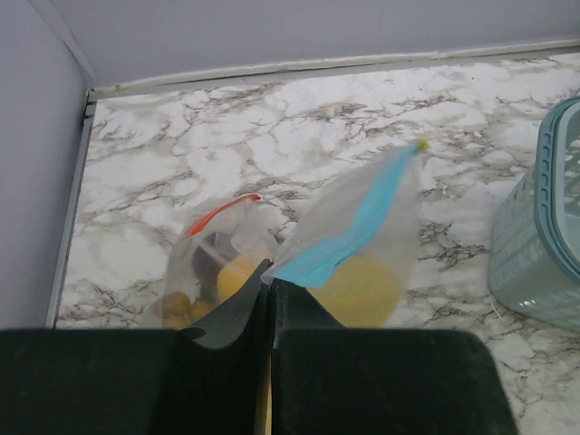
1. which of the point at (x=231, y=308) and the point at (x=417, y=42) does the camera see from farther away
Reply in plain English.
Of the two, the point at (x=231, y=308) and the point at (x=417, y=42), the farther is the point at (x=417, y=42).
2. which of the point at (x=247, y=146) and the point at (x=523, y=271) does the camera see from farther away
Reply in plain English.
Of the two, the point at (x=247, y=146) and the point at (x=523, y=271), the farther is the point at (x=247, y=146).
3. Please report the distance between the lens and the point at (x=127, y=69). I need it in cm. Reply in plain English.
From where the picture was taken, the point at (x=127, y=69) is about 59.4 cm away.
